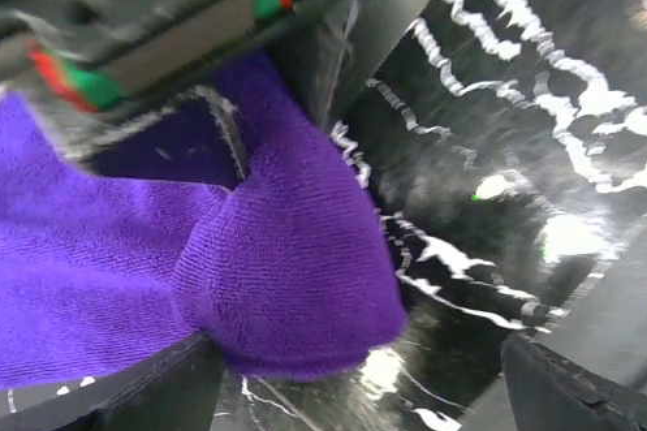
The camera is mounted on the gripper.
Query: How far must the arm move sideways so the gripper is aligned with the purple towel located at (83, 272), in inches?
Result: Close to 4.1 in to the left.
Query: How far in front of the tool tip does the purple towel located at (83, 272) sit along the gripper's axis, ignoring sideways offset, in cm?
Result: The purple towel located at (83, 272) is 4.1 cm ahead.
